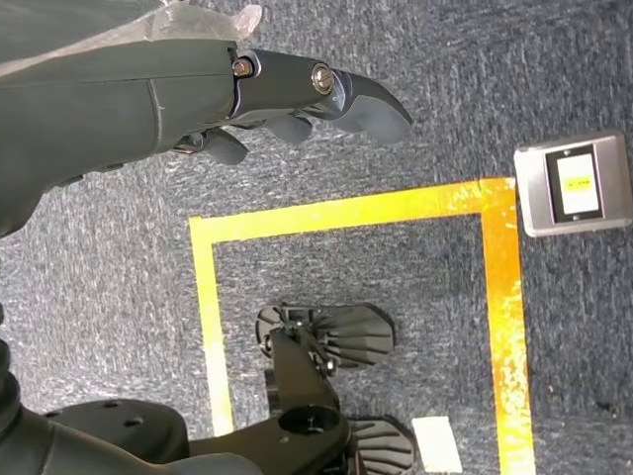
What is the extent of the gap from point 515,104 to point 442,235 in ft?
0.639

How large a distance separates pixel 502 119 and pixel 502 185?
87mm

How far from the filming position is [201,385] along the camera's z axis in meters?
0.802

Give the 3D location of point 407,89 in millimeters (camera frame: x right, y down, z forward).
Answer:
(130, -212, 622)

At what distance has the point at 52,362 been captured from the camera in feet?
3.128

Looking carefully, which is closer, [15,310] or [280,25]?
[280,25]

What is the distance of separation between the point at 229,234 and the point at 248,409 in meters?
0.322

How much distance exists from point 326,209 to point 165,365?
46.2 centimetres

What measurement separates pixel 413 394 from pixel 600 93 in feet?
1.554

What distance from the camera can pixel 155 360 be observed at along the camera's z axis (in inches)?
33.00

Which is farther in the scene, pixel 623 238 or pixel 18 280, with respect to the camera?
pixel 18 280

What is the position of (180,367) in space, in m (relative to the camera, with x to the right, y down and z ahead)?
(-0.268, 0.256, 0.817)

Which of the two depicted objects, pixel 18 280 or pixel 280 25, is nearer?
pixel 280 25

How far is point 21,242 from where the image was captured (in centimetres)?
96.1

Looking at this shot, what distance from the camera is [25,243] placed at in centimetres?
95.5

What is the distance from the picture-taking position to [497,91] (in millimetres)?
582

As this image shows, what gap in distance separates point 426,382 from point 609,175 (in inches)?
14.39

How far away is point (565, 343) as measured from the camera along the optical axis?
1.900 ft

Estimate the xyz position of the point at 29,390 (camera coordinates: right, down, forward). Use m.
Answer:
(-0.712, 0.379, 0.995)

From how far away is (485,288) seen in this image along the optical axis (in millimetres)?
607

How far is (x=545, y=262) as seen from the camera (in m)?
0.578
